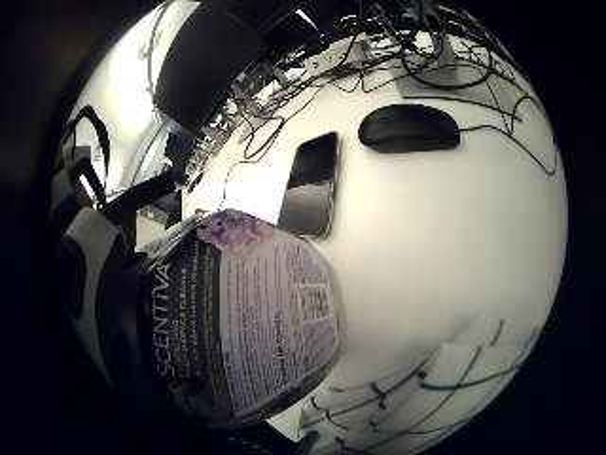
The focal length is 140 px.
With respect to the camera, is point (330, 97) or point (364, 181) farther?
point (330, 97)

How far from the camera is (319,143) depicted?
0.672ft

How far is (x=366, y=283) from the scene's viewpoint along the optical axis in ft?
0.371

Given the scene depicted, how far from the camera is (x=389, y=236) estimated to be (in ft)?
0.384

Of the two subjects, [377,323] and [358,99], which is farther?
[358,99]

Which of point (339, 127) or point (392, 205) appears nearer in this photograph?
point (392, 205)

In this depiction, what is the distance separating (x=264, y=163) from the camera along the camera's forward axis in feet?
0.961

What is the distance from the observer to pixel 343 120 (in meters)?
0.207

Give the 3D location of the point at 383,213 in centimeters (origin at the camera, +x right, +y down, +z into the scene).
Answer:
(7.0, -0.5, 12.7)

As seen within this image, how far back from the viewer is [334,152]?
18.1 cm

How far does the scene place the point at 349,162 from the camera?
171 millimetres

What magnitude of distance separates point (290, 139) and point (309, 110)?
0.301 ft

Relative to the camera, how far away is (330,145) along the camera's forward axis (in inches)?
7.48

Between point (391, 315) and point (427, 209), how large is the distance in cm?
9.3

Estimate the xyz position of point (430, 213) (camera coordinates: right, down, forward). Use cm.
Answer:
(10.5, -0.4, 10.1)

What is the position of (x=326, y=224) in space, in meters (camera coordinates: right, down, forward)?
(0.019, 0.006, 0.150)

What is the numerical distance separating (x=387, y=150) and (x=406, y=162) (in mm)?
25

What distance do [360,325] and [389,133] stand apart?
19.1 centimetres

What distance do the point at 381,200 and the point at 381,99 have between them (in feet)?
0.624

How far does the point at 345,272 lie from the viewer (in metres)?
0.127

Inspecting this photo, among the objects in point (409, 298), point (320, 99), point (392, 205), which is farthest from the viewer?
point (320, 99)

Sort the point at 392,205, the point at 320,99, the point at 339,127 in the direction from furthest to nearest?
the point at 320,99 → the point at 339,127 → the point at 392,205

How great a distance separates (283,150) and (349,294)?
10.48 inches
